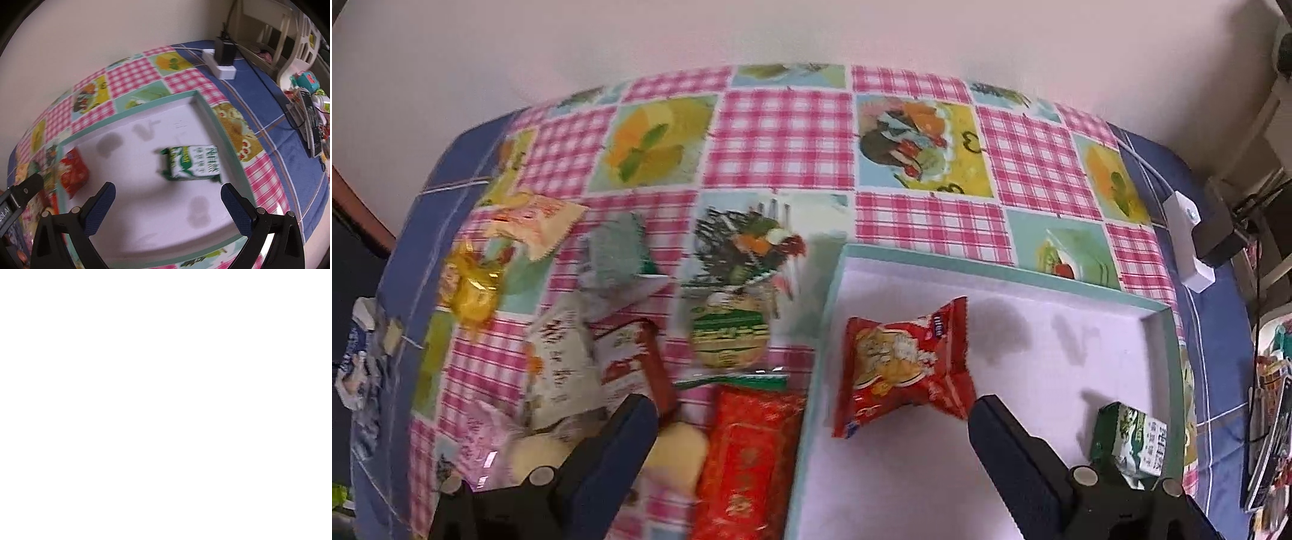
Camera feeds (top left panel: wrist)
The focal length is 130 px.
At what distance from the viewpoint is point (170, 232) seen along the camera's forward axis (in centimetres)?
14.5

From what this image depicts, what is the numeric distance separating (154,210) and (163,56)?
0.376 meters

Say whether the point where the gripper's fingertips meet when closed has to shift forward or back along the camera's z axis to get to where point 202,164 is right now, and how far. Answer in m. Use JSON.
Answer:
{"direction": "forward", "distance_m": 0.022}

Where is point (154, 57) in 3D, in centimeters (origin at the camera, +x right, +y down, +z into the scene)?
(-3.7, -25.4, 30.2)

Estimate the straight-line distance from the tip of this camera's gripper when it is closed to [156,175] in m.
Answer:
0.053

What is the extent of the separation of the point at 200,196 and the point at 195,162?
1.95 inches

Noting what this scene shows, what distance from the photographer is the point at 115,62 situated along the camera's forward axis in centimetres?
31.5

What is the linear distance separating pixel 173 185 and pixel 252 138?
0.154 meters

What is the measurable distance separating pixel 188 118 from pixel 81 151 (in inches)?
8.34

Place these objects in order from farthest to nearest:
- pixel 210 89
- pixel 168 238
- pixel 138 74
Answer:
1. pixel 138 74
2. pixel 210 89
3. pixel 168 238

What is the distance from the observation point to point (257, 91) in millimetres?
228

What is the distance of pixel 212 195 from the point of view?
159 mm

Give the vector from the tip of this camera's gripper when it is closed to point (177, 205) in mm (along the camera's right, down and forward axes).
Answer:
(13, 45, 29)

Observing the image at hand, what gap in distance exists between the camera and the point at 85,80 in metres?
0.296

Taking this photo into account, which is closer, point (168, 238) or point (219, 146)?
point (168, 238)

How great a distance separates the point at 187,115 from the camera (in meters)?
0.214

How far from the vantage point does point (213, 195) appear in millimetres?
159

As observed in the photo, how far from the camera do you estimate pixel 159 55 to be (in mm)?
304

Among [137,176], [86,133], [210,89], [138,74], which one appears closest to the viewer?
[137,176]

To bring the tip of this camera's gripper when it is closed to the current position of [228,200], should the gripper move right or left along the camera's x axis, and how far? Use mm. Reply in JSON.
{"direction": "right", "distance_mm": 48}

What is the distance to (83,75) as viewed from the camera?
29.8cm

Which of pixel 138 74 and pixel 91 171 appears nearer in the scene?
pixel 91 171

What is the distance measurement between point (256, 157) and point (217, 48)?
9.40 inches

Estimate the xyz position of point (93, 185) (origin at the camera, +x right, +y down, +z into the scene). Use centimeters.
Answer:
(-12.3, 6.7, 18.0)

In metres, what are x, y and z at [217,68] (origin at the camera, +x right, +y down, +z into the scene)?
(0.114, -0.176, 0.235)

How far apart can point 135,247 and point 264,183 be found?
8.66 inches

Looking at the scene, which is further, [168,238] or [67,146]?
[67,146]
